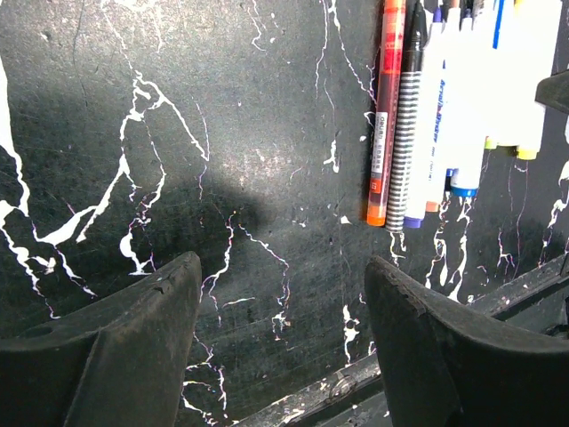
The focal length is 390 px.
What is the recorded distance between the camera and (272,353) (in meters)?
0.204

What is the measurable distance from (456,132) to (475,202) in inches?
2.34

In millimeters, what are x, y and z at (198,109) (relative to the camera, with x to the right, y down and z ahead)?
(-34, -41, 152)

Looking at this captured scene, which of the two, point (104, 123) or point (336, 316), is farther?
point (336, 316)

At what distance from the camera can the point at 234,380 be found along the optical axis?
197 millimetres

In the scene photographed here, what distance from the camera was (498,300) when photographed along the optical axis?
0.981ft

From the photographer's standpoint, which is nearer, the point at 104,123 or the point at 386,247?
the point at 104,123

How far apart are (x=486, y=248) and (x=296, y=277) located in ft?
0.513

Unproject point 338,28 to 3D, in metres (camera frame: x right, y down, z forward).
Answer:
(0.024, -0.082, 0.171)

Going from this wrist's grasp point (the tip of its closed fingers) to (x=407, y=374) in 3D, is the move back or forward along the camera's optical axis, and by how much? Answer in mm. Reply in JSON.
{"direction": "back", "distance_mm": 54}

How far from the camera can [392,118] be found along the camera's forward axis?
0.188 metres

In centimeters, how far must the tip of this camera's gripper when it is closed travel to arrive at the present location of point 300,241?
4.5

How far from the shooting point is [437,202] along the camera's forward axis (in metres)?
0.218

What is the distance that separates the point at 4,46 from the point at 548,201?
1.120 ft

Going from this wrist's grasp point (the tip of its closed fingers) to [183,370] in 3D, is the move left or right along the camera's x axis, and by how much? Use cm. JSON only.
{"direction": "left", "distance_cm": 3.2}

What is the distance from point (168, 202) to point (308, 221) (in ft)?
0.226

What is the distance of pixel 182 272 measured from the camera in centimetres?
12.3

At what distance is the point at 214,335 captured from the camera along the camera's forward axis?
184mm

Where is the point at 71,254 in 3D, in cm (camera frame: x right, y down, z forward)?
(-8.0, 1.6, 14.5)

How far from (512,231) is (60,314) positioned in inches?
11.39

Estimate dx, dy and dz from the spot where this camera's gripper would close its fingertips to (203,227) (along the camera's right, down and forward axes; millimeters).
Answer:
(-34, -13, 17)

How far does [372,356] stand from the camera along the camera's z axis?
0.243 meters

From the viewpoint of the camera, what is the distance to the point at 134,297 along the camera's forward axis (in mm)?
97

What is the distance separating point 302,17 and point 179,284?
120 mm

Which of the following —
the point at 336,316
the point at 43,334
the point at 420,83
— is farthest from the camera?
the point at 336,316

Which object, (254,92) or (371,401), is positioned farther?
(371,401)

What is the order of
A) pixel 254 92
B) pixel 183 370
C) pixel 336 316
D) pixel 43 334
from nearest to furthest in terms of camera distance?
pixel 43 334 < pixel 183 370 < pixel 254 92 < pixel 336 316
